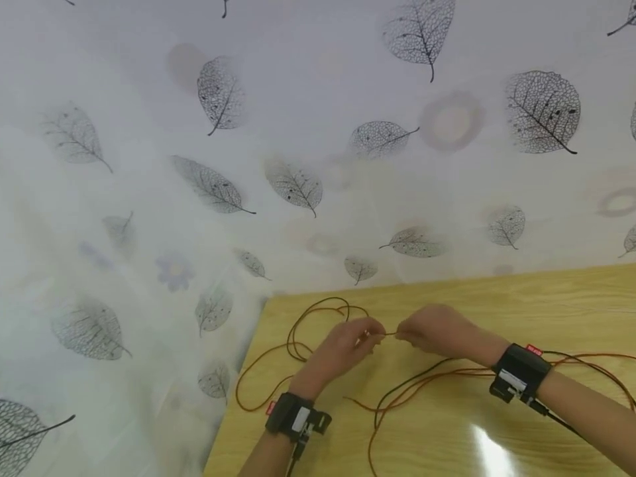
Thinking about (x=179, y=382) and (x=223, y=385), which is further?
(x=223, y=385)

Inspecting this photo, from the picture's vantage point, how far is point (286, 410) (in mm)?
441

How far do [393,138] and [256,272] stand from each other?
1.581 feet

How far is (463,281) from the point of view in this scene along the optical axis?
693 mm

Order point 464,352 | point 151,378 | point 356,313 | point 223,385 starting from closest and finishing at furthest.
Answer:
point 464,352 < point 151,378 < point 223,385 < point 356,313

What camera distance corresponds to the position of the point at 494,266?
66.3cm

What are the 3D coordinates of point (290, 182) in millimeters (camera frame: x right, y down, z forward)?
(-50, -115, 588)

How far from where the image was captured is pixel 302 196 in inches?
23.71

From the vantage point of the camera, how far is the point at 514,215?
567mm

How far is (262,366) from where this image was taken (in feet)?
2.29

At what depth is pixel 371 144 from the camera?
51.3cm

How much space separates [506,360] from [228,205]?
55.2 centimetres

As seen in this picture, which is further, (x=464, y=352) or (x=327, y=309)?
(x=327, y=309)

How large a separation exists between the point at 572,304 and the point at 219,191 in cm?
74.1

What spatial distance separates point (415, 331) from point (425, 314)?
0.04 metres

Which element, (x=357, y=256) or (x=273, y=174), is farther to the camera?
(x=357, y=256)

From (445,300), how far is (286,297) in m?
0.40

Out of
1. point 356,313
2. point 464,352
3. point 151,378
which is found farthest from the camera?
point 356,313

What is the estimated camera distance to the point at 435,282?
0.72 m

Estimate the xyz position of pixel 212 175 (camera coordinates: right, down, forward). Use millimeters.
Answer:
(-191, -127, 597)

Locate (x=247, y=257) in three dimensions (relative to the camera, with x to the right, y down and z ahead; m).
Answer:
(-0.163, 0.050, 0.755)

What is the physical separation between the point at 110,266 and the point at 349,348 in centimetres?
38.6

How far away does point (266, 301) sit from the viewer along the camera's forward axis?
0.85 metres
